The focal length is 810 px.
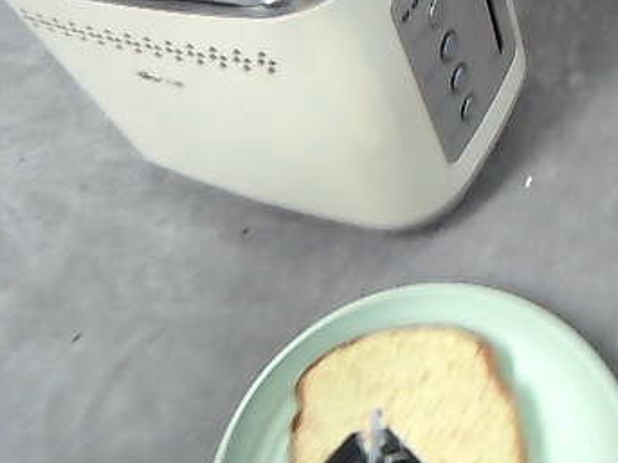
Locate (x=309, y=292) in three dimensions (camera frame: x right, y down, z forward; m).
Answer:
(0.000, 0.035, 0.469)

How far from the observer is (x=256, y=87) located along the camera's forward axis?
1.234 ft

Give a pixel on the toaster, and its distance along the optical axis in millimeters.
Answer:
(269,65), 357 millimeters

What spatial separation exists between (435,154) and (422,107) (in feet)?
0.108

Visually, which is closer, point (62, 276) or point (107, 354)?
point (107, 354)

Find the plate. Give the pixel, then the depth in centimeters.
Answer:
(593, 444), 35.0 centimeters

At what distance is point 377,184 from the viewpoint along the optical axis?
0.410 meters

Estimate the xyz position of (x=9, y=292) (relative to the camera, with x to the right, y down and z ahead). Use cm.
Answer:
(-20.1, 4.2, 56.7)

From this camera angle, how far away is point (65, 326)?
1.734 ft

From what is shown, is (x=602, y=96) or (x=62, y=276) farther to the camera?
(x=62, y=276)

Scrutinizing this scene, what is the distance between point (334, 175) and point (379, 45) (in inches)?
3.43

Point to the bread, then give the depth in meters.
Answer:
[413, 408], 0.378 meters

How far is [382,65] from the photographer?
1.155ft

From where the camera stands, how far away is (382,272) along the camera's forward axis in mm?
457

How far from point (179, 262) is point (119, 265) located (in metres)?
0.045

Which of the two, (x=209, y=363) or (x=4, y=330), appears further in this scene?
(x=4, y=330)

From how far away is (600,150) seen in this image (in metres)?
0.446

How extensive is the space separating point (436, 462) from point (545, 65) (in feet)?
0.859

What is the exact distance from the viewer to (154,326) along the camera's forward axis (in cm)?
50.0

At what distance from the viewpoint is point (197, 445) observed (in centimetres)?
44.1
